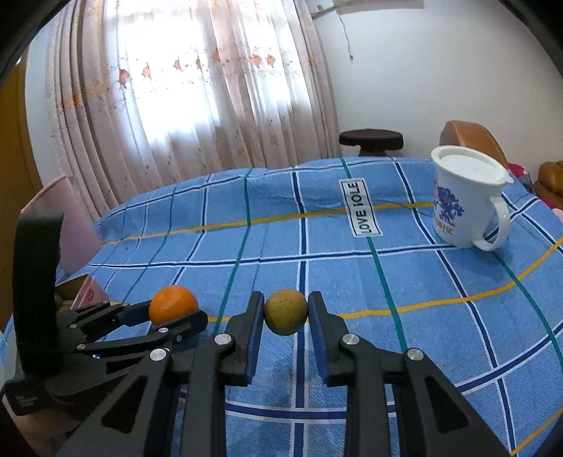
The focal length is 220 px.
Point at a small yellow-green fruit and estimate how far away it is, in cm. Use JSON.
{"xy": [286, 316], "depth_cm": 11.0}
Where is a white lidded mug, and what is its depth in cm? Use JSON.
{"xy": [464, 200], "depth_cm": 15.7}
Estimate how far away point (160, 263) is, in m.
0.28
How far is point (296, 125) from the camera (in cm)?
173.7
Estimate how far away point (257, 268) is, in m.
0.23
